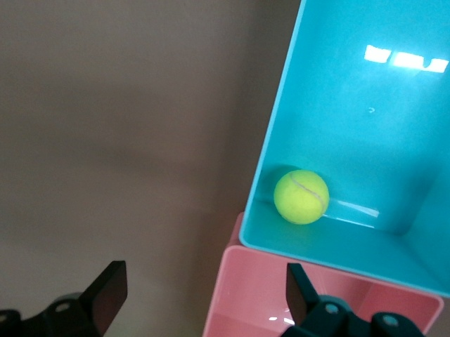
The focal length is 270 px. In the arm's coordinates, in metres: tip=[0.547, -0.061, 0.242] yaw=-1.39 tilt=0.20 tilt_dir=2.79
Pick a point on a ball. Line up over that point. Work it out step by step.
Ball: pixel (300, 193)
Going straight down, the gripper lands at: (234, 164)
Offset right in the picture ≈ 0.086 m
Offset up in the picture ≈ -0.022 m
Picture right, in the arm's axes = (cos(yaw), sin(yaw)) = (cos(-1.39), sin(-1.39)) = (0.180, -0.984)
Picture up, in the arm's axes = (-sin(yaw), cos(yaw)) = (0.984, 0.180)
Move = offset right × picture right + offset up × picture up = 0.086 × (0.180, -0.984) + (-0.022) × (0.984, 0.180) = (-0.006, -0.089) m
New position = tip + move = (0.547, -0.061) + (-0.006, -0.089) = (0.541, -0.150) m
Distance to move = √((-0.006)² + (-0.089)²) = 0.089 m
Lined up already (within 0.02 m)? 0.089 ≥ 0.02, so no
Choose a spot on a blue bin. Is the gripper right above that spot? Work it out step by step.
Blue bin: pixel (360, 119)
Going straight down, the gripper lands at: (234, 164)
Offset right in the picture ≈ 0.168 m
Offset up in the picture ≈ 0.065 m
Picture right, in the arm's axes = (cos(yaw), sin(yaw)) = (cos(-1.39), sin(-1.39)) = (0.180, -0.984)
Picture up, in the arm's axes = (-sin(yaw), cos(yaw)) = (0.984, 0.180)
Move = offset right × picture right + offset up × picture up = 0.168 × (0.180, -0.984) + 0.065 × (0.984, 0.180) = (0.094, -0.154) m
New position = tip + move = (0.547, -0.061) + (0.094, -0.154) = (0.641, -0.215) m
Distance to move = √(0.094² + (-0.154)²) = 0.180 m
Lined up (within 0.02 m)? 0.180 ≥ 0.02, so no
